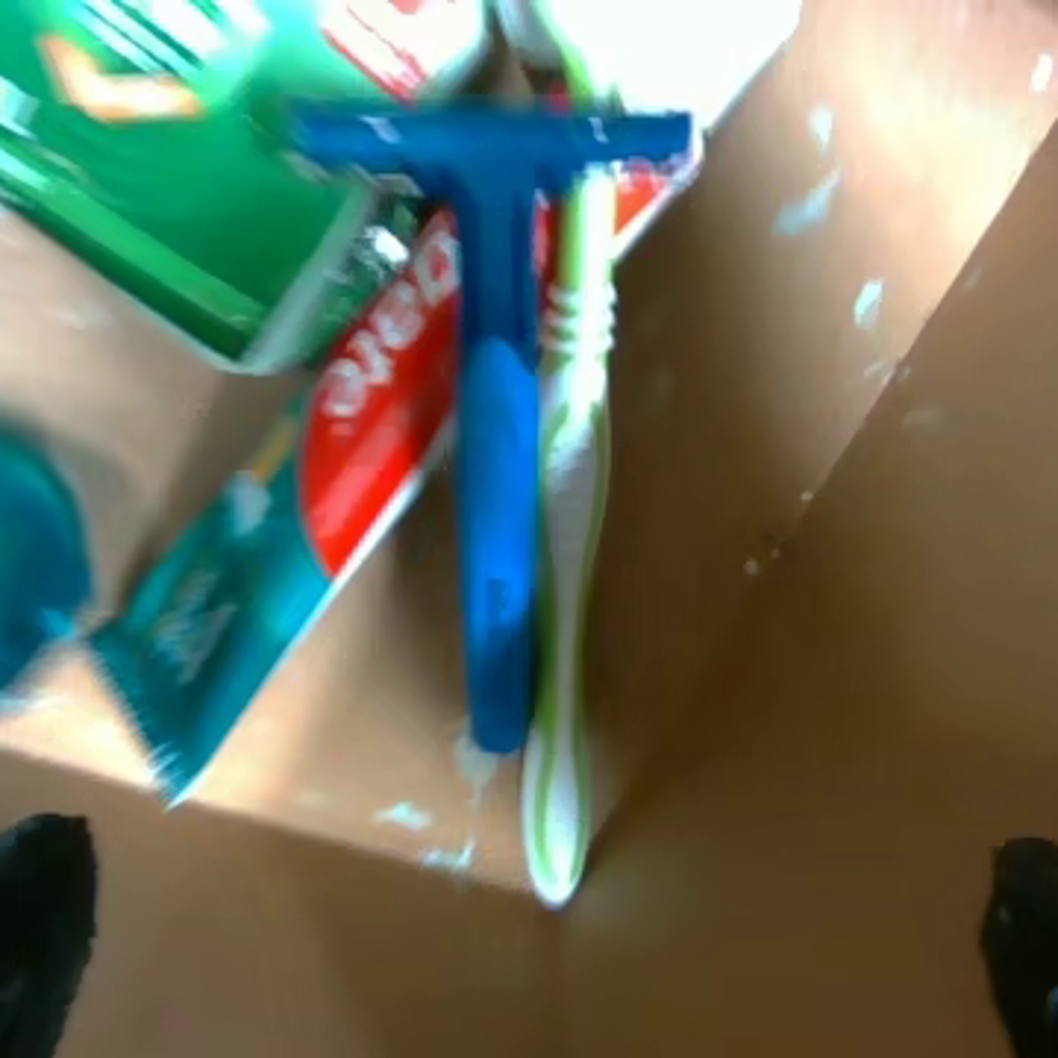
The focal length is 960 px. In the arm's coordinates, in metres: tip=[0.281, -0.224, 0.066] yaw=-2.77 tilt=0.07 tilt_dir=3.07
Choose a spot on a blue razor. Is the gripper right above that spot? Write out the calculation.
Blue razor: pixel (486, 157)
Where the gripper would land: (513, 631)
Gap right in the image ≈ -0.003 m
Gap up in the image ≈ 0.062 m
Image right, in the arm's axes = (cos(yaw), sin(yaw)) = (cos(-2.77), sin(-2.77)) = (-0.932, -0.363)
Image up, in the arm's axes = (-sin(yaw), cos(yaw)) = (0.363, -0.932)
Move = gap right × image right + gap up × image up = -0.003 × (-0.932, -0.363) + 0.062 × (0.363, -0.932) = (0.025, -0.057) m
New position = tip + move = (0.281, -0.224) + (0.025, -0.057) = (0.306, -0.281) m
Distance to move = √(0.025² + (-0.057)²) = 0.062 m
Lined up (within 0.02 m)? 0.062 ≥ 0.02, so no
